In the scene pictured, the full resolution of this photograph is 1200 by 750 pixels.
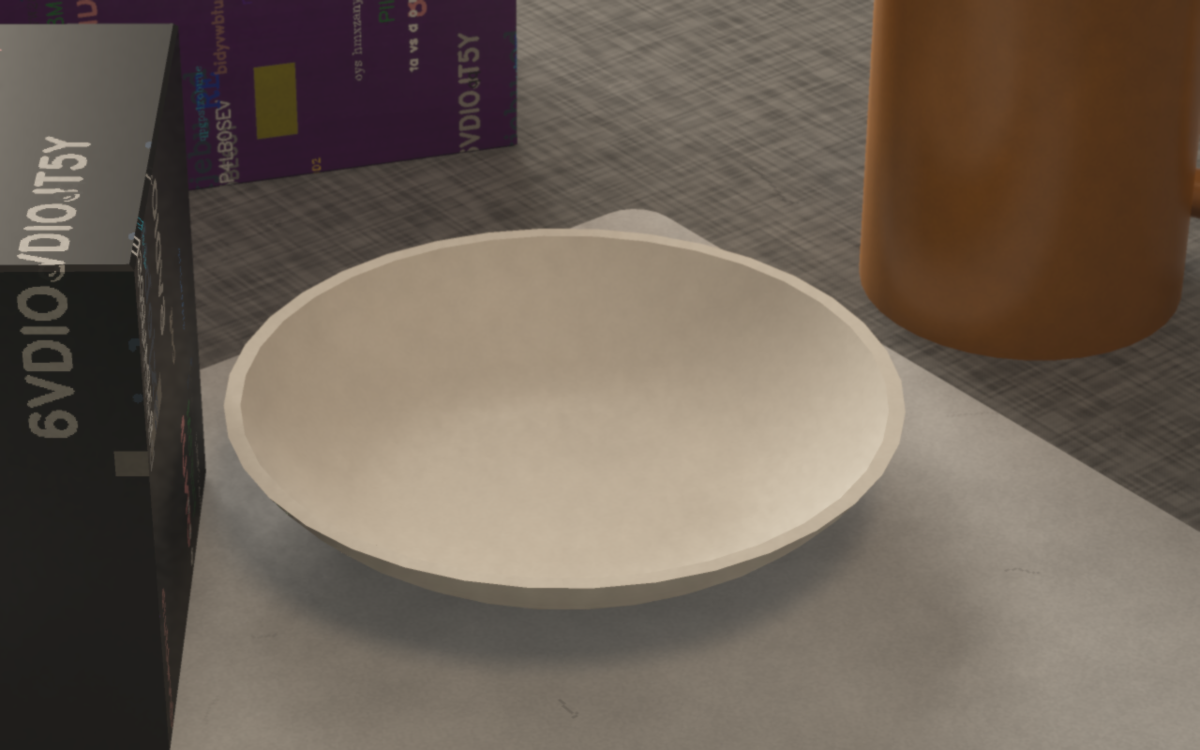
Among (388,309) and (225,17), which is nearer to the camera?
(388,309)

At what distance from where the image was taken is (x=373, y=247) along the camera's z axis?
71.3 cm

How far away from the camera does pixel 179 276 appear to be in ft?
1.93

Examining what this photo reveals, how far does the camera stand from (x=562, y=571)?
604mm

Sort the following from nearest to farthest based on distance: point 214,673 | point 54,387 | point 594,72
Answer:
point 54,387 → point 214,673 → point 594,72

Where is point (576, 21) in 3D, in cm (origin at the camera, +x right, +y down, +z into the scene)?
(-0.6, -8.4, 80.7)

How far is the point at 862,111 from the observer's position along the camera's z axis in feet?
2.52

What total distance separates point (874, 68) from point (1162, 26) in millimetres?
61

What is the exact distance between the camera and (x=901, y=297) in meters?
0.68

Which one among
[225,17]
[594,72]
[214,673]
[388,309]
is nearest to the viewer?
[214,673]

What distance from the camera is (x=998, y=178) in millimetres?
656

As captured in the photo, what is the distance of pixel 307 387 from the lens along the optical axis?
2.092 ft

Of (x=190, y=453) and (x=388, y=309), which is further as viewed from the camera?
(x=388, y=309)

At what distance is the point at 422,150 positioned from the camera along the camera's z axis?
2.444ft

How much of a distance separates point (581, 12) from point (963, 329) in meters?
0.17

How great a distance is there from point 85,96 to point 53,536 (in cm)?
7.6

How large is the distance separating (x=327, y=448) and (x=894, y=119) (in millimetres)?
132

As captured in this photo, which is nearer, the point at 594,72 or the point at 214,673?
the point at 214,673

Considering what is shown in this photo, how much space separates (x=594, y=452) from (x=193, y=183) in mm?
140

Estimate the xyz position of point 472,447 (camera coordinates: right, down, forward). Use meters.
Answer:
(-0.024, 0.014, 0.639)

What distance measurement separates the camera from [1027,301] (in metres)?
0.67

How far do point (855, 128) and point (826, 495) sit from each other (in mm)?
171

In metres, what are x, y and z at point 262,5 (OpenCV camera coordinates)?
(-0.071, -0.078, 0.715)
